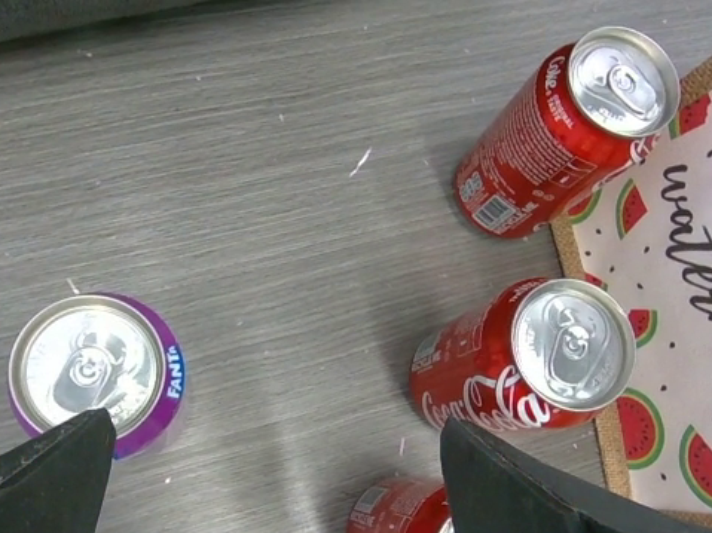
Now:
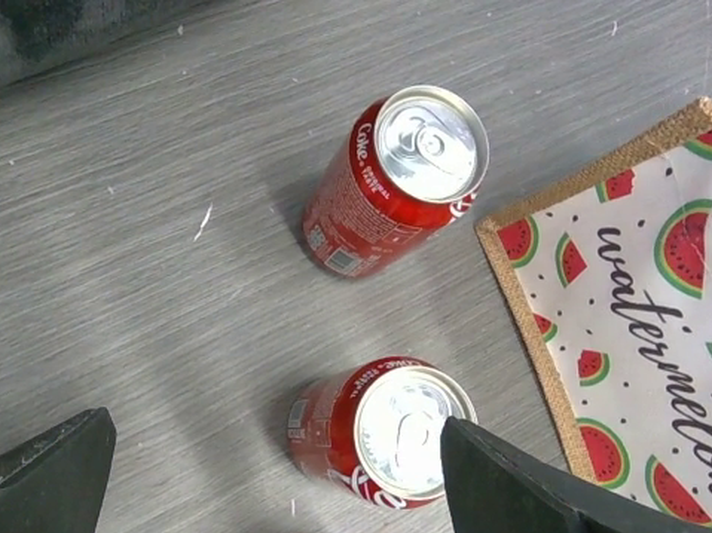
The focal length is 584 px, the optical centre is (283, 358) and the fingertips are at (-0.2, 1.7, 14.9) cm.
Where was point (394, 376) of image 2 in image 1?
[555, 287]
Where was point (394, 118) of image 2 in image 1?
[588, 54]
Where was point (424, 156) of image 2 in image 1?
[615, 91]
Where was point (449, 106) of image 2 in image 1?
[640, 52]
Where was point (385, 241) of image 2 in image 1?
[551, 182]
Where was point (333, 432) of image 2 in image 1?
[485, 336]
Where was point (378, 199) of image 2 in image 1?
[559, 129]
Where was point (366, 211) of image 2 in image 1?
[542, 144]
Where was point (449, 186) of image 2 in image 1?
[636, 123]
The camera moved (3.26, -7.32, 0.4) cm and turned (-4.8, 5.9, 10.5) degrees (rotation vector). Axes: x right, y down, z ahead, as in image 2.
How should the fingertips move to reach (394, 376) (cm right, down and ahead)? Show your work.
Same point in image 1: (555, 287)
Lens distortion: small
Without the rotation = (555, 287) rotated by (4.8, -5.9, -10.5) degrees = (468, 199)
Shift in y = 199 - 376 = -177 px
Pixels from centre = 199 - 358 = -159 px
Depth = (focal length × move down - pixels from centre × move ahead) / shift = (584 × (-7.32) - (-159) × 0.4) / (-177) = (-4274.88 - (-63.6)) / (-177) = -4211.28 / (-177) = 23.8 cm
Right of the camera = (x - centre x) × depth / focal length = (394 - 283) × 23.8 / 584 = 4.5 cm
Down from the camera = (y - centre y) × depth / focal length = (376 - 358) × 23.8 / 584 = 0.7 cm
Offset = (right, down, depth) - fingertips = (4.5, 0.7, 23.8) - (-0.2, 1.7, 14.9) = (4.7, -1.0, 8.9) cm
Between the fingers? no
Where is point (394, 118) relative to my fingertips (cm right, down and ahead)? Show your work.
Same point in image 1: (588, 54)
Lens distortion: small
Without the rotation = (588, 54) rotated by (4.8, -5.9, -10.5) degrees = (465, -43)
Shift in y = -43 - 118 = -161 px
Pixels from centre = -43 - 358 = -401 px
Depth = (focal length × move down - pixels from centre × move ahead) / shift = (584 × (-7.32) - (-401) × 0.4) / (-161) = (-4274.88 - (-160.4)) / (-161) = -4114.48 / (-161) = 25.6 cm
Right of the camera = (x - centre x) × depth / focal length = (394 - 283) × 25.6 / 584 = 4.9 cm
Down from the camera = (y - centre y) × depth / focal length = (118 - 358) × 25.6 / 584 = -10.5 cm
Offset = (right, down, depth) - fingertips = (4.9, -10.5, 25.6) - (-0.2, 1.7, 14.9) = (5.1, -12.2, 10.7) cm
Between the fingers? no
